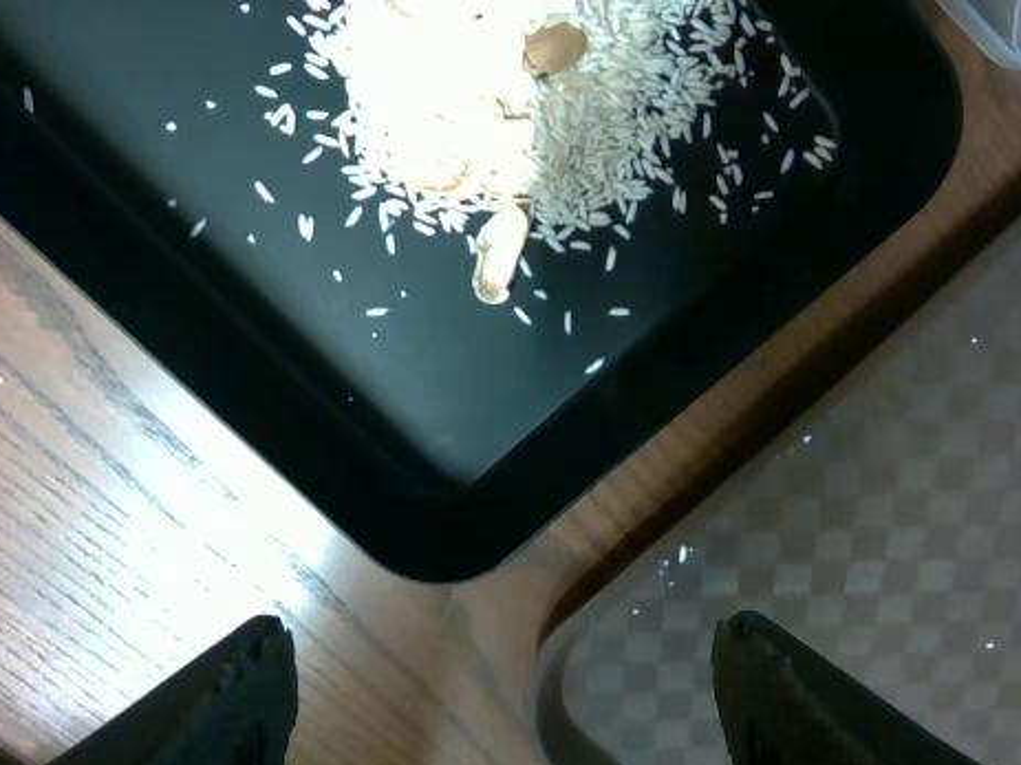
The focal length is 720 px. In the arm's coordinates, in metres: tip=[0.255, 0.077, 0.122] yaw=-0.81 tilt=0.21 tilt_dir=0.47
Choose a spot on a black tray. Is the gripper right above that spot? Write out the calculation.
Black tray: pixel (437, 426)
Spot straight below the gripper: (471, 401)
Error right in the image ≈ -0.010 m
Error up in the image ≈ -0.008 m
Image right, in the arm's axes = (cos(yaw), sin(yaw)) = (cos(-0.81), sin(-0.81)) = (0.689, -0.724)
Image up, in the arm's axes = (-sin(yaw), cos(yaw)) = (0.724, 0.689)
Move = error right × image right + error up × image up = -0.010 × (0.689, -0.724) + (-0.008) × (0.724, 0.689) = (-0.013, 0.002) m
New position = tip + move = (0.255, 0.077) + (-0.013, 0.002) = (0.242, 0.079) m
Distance to move = √((-0.013)² + 0.002²) = 0.013 m
Lined up (within 0.02 m)? 0.013 < 0.02, so yes
